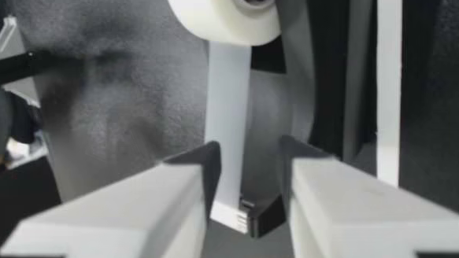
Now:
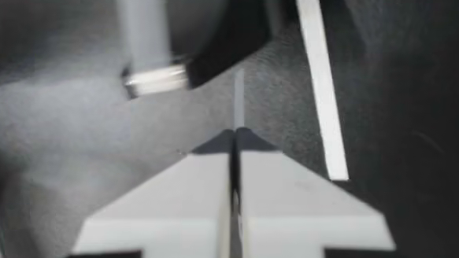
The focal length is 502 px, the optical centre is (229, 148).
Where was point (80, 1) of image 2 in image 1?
[159, 39]
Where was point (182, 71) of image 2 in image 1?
[247, 219]
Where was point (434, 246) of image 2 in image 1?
out of view
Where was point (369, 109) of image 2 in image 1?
hidden
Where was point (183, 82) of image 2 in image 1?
[246, 227]
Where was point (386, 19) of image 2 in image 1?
out of view
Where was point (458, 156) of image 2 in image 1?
out of view
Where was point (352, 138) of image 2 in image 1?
hidden
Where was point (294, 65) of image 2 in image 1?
hidden
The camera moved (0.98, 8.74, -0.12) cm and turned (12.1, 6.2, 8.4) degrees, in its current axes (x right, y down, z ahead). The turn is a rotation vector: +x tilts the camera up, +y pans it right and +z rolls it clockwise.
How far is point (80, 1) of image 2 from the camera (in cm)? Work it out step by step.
Same point in image 1: (159, 39)
Lens distortion: small
Without the rotation = (159, 39) rotated by (-12.1, -6.2, -8.4) degrees = (97, 161)
Parallax in y = 161 - 1 = 160 px
Pixels from centre = 161 - 148 = 13 px
Depth = (focal length · move down - pixels from centre · move ahead) / parallax = (502 · 8.74 - 13 · (-0.12)) / 160 = (4387.48 - (-1.56)) / 160 = 4389.04 / 160 = 27.4 cm
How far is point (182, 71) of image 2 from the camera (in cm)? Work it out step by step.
Same point in image 1: (247, 219)
Lens distortion: small
Without the rotation = (247, 219) rotated by (-12.1, -6.2, -8.4) degrees = (211, 332)
Parallax in y = 332 - 71 = 261 px
Pixels from centre = 332 - 148 = 184 px
Depth = (focal length · move down - pixels from centre · move ahead) / parallax = (502 · 8.74 - 184 · (-0.12)) / 261 = (4387.48 - (-22.08)) / 261 = 4409.56 / 261 = 16.9 cm
